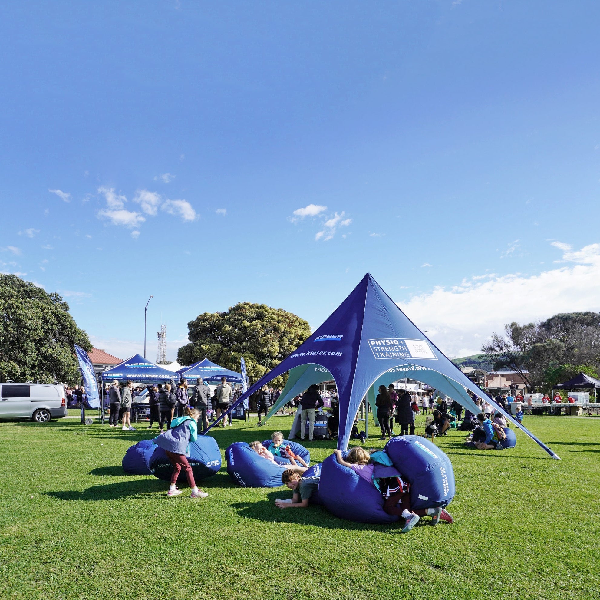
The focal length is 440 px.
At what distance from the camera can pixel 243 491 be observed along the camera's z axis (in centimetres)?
674

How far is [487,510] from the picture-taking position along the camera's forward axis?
227 inches

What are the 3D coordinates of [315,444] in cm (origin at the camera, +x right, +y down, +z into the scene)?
(42, 394, 1205)

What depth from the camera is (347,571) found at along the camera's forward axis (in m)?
3.94

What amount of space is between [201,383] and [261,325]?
1916cm

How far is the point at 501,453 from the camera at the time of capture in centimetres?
1068

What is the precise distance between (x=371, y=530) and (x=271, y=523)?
1.15 metres

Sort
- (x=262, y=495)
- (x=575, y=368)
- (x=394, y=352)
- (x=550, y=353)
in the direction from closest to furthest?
(x=262, y=495), (x=394, y=352), (x=575, y=368), (x=550, y=353)

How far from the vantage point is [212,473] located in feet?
23.4

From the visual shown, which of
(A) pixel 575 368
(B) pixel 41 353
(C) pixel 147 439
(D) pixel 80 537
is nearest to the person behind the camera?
(D) pixel 80 537

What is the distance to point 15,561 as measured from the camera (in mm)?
4121

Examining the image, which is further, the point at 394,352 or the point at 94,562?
the point at 394,352

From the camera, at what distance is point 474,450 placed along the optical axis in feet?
37.4

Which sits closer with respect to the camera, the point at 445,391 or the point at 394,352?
the point at 394,352

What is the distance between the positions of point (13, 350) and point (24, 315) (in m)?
2.46

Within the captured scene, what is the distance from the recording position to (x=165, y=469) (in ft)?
23.0

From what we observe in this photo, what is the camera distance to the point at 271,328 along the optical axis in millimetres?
33812

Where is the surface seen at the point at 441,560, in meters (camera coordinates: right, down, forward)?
(1.33, 2.45, 4.17)

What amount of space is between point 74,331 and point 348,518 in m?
33.3

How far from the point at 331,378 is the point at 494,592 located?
1362 centimetres

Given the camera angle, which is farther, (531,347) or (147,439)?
(531,347)

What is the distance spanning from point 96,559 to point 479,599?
3.38m

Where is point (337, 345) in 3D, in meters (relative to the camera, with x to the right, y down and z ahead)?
(0.93, 1.11, 10.89)
